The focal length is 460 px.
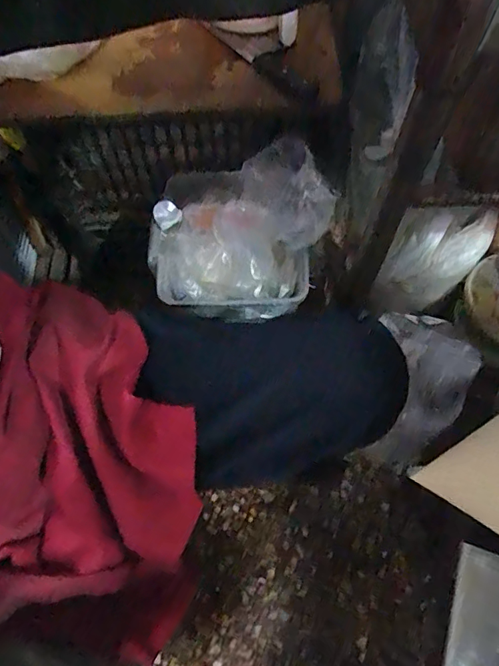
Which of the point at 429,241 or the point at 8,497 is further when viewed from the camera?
the point at 429,241

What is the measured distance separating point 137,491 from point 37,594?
107 mm

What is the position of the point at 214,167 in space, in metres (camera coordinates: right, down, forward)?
(-0.055, -0.258, 0.713)

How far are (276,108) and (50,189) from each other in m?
0.423

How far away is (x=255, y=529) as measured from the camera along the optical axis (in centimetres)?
82.0

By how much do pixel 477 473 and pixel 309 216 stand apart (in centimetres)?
42.6

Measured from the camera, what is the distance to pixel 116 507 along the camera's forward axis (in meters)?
0.417

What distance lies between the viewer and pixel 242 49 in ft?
2.107

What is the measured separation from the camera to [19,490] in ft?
1.335

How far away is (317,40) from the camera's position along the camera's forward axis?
66.0cm

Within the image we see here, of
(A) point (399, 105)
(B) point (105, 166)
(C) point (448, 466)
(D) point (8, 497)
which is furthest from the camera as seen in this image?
(B) point (105, 166)

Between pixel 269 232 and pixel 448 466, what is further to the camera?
pixel 269 232

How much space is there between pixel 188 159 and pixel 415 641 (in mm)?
856

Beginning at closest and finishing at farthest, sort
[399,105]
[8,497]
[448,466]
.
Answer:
[448,466] < [8,497] < [399,105]

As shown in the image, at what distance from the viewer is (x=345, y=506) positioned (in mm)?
825

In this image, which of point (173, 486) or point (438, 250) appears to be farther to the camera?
point (438, 250)

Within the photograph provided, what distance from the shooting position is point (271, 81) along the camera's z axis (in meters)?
0.632

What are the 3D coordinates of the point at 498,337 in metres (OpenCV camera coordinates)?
(0.433, 0.008, 0.795)

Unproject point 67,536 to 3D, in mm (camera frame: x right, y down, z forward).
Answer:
(-163, 182, 410)

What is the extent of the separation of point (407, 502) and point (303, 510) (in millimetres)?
183

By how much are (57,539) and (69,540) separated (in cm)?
1.1

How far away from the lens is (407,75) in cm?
63.1

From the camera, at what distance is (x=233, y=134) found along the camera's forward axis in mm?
667
